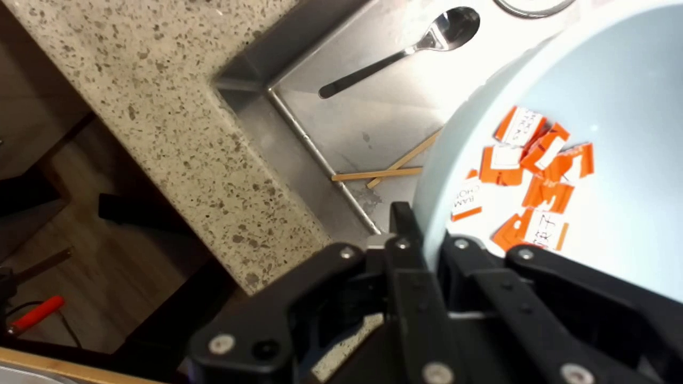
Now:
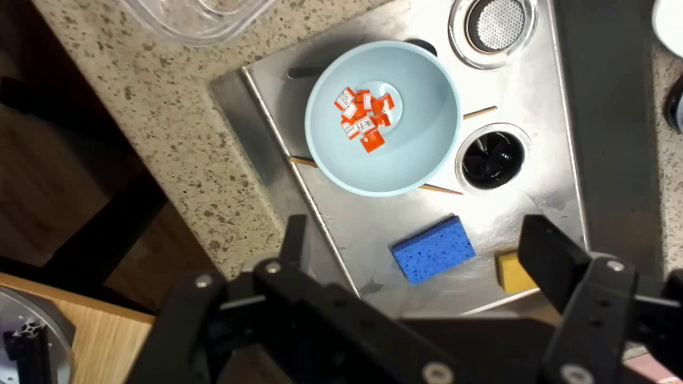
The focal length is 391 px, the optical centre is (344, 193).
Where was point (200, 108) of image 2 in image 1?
[206, 110]
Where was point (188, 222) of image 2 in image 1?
[217, 254]
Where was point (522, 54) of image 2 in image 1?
out of view
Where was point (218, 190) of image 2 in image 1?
[243, 205]
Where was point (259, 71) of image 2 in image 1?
[286, 89]
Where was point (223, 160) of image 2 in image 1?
[241, 167]
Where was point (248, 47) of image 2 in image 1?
[243, 24]
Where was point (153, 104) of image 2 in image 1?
[158, 118]
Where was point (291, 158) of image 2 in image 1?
[337, 175]
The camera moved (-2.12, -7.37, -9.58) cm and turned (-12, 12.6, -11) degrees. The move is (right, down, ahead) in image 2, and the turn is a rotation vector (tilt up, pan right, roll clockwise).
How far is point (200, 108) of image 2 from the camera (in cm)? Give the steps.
Same point in image 1: (206, 110)
Lens distortion: small
Corrected for the turn = (206, 110) rotated by (12, -12.6, 11) degrees = (114, -36)
Disparity in y = -36 - 108 = -144 px
Pixels from centre = -36 - 193 = -229 px
Depth = (focal length * move down - pixels from centre * move ahead) / disparity = (391 * (-7.37) - (-229) * (-9.58)) / (-144) = (-2881.67 - 2193.82) / (-144) = -5075.49 / (-144) = 35.2 cm
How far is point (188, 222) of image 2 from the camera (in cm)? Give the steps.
Same point in image 1: (217, 254)
Lens distortion: small
Corrected for the turn = (217, 254) rotated by (12, -12.6, 11) degrees = (111, 137)
Disparity in y = 137 - 222 = -85 px
Pixels from centre = 137 - 193 = -56 px
Depth = (focal length * move down - pixels from centre * move ahead) / disparity = (391 * (-7.37) - (-56) * (-9.58)) / (-85) = (-2881.67 - 536.48) / (-85) = -3418.15 / (-85) = 40.2 cm
